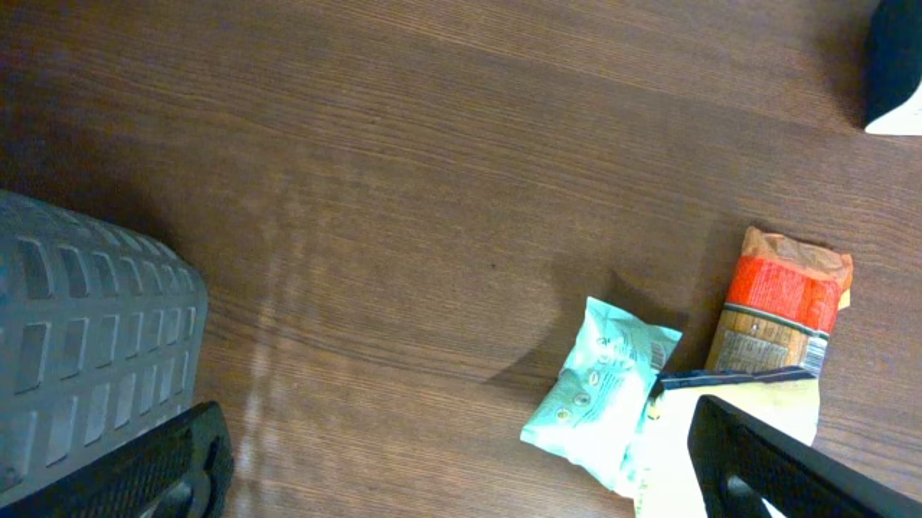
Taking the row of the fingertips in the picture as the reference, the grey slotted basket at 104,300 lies above it.
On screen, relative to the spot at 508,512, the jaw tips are higher.
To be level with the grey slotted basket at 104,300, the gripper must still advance 12 centimeters.
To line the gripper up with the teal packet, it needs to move 9 centimeters to the right.
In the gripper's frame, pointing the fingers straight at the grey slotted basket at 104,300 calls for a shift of 17 centimeters to the left and 4 centimeters down.
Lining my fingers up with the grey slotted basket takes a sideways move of 17 centimeters to the left.
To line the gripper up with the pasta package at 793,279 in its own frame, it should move 25 centimeters to the right and 10 centimeters down.
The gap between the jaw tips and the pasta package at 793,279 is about 36 centimeters.
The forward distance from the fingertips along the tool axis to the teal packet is 18 centimeters.
